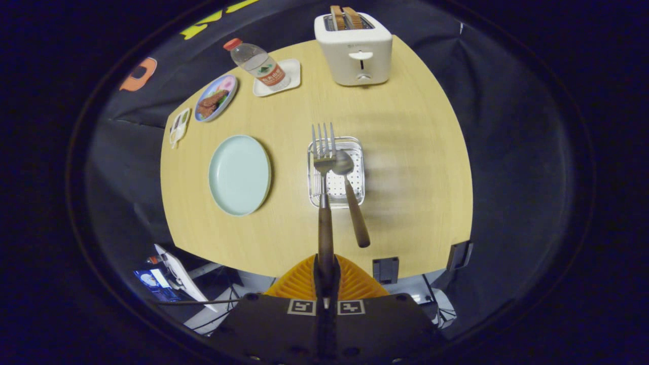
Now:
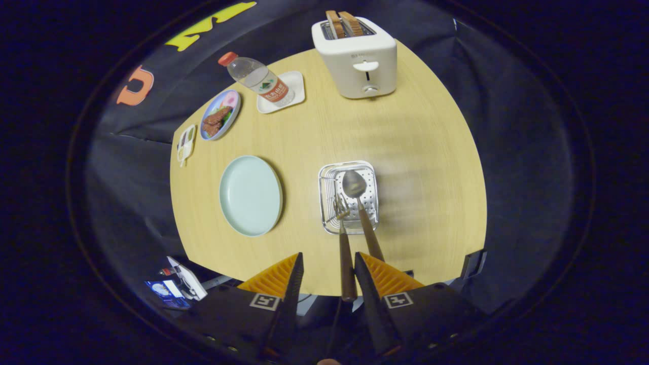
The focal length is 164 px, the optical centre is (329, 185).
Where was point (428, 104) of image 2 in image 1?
[420, 96]
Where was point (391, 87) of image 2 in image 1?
[384, 77]
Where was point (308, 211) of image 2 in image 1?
[294, 191]
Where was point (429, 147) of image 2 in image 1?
[417, 135]
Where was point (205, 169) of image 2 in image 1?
[196, 151]
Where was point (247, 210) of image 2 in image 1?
[234, 190]
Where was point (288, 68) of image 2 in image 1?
[287, 56]
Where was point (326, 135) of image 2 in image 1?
[318, 118]
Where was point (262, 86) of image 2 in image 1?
[261, 70]
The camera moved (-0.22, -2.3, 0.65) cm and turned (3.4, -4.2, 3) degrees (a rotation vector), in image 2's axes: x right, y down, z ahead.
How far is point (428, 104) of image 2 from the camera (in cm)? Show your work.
Same point in image 1: (420, 96)
Lens distortion: too large to triangulate
Depth: about 25.6 cm
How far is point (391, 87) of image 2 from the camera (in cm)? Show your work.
Same point in image 1: (384, 77)
Lens distortion: too large to triangulate
Depth: about 24.5 cm
